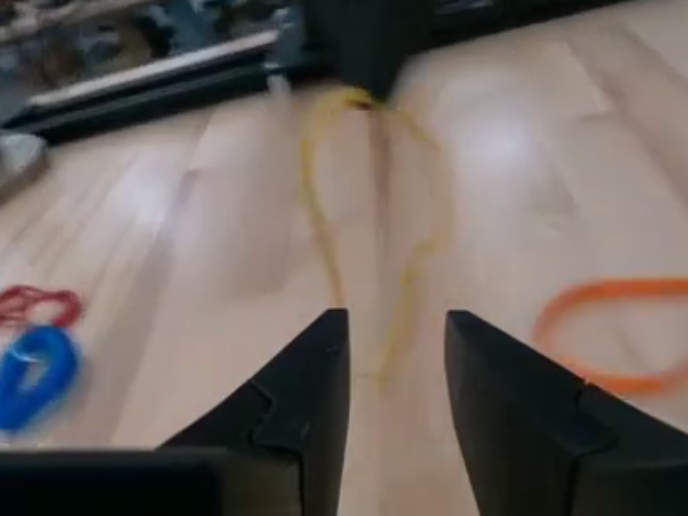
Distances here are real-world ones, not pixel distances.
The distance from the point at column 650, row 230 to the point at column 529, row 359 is 19.3 centimetres.
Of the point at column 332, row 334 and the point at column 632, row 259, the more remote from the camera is the point at column 632, row 259.
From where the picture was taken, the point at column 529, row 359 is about 8.2 centimetres away.
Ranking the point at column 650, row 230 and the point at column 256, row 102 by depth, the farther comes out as the point at column 256, row 102.
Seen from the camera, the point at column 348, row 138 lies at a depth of 38.8 centimetres.
